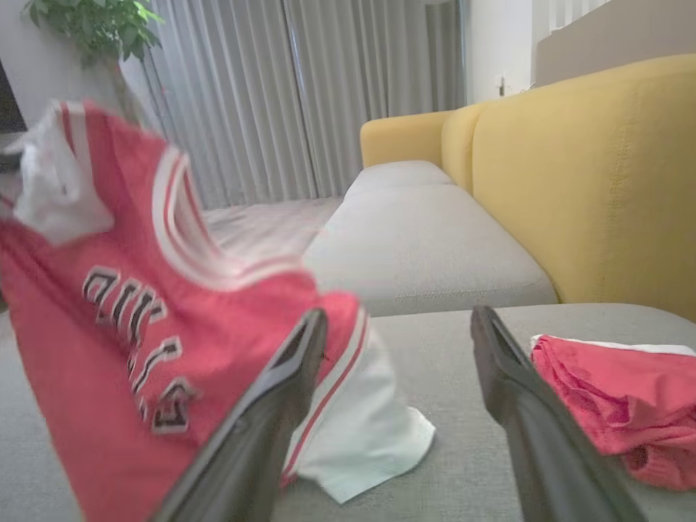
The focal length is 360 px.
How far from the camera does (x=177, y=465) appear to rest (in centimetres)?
24.2

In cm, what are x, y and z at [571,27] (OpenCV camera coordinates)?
(75.8, -80.1, 116.7)

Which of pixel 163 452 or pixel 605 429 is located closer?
pixel 605 429

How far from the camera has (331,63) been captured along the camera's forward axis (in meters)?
3.511

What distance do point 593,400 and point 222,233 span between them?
9.690ft

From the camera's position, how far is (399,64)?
3.425 metres

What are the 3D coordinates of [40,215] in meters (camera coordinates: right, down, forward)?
(-0.214, -0.031, 0.273)

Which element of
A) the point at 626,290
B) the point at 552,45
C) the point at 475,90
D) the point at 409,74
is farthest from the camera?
the point at 409,74

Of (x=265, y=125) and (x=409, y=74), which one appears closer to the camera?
(x=409, y=74)

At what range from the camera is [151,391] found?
23.8cm

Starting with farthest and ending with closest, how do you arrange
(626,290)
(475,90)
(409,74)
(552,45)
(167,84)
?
(167,84), (409,74), (475,90), (552,45), (626,290)

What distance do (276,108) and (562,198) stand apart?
3554 millimetres

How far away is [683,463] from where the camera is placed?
18.9 cm

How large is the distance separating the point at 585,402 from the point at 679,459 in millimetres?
64

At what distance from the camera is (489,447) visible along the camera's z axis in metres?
0.253

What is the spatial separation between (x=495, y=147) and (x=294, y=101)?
9.740ft

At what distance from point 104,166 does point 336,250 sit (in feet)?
1.939

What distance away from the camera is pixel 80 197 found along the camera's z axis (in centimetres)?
27.7

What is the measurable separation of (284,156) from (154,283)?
149.17 inches

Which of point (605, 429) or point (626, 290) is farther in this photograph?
point (626, 290)

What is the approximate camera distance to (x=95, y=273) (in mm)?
275

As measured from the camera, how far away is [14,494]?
11.73 inches

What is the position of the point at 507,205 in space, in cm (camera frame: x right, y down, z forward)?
(45.3, -16.0, 98.6)
